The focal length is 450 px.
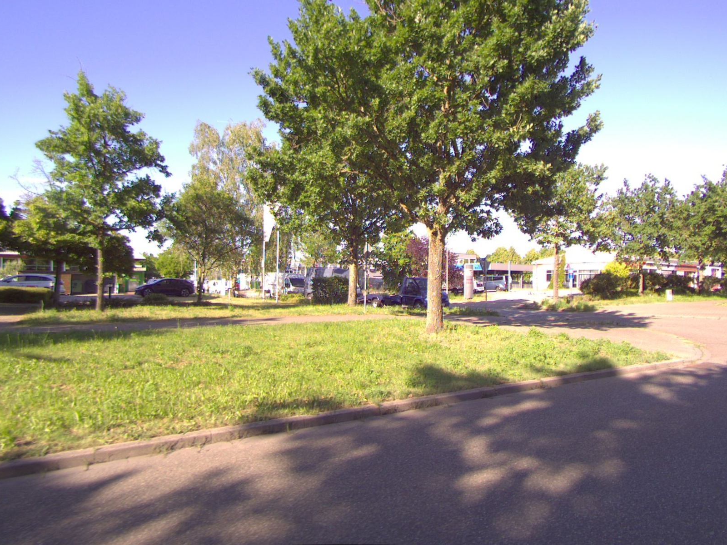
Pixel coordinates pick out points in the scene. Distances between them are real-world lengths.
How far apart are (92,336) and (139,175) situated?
34.2ft

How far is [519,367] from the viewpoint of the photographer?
751 centimetres

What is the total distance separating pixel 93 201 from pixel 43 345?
290 inches

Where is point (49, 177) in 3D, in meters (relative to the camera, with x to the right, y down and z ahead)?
(-10.94, -3.18, 15.20)

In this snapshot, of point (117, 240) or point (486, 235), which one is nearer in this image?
point (486, 235)

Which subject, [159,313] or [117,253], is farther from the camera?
[117,253]

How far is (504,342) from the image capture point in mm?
9333

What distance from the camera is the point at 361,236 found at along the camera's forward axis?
70.0 feet

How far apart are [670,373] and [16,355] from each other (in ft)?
37.8

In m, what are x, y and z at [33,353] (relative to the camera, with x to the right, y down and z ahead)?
(-6.12, 1.44, 8.07)

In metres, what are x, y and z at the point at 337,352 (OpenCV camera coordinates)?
(-0.52, 1.51, 8.77)

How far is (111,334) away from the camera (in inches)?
397

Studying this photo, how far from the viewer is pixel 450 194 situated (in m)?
12.1

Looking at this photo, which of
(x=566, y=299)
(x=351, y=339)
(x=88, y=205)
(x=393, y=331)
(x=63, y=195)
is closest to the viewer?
(x=351, y=339)

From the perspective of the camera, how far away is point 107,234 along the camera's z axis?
18725mm

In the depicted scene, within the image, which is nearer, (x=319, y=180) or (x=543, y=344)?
(x=543, y=344)

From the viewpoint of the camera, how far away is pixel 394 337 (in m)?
10.6

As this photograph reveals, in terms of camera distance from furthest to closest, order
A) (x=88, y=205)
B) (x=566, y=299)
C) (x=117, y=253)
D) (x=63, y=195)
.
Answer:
(x=566, y=299)
(x=117, y=253)
(x=88, y=205)
(x=63, y=195)

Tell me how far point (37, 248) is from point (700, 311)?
3090 centimetres

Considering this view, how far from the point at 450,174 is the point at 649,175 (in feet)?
99.2

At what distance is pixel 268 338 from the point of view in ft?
35.1

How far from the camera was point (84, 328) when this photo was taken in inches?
424

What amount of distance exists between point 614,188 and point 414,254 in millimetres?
17220
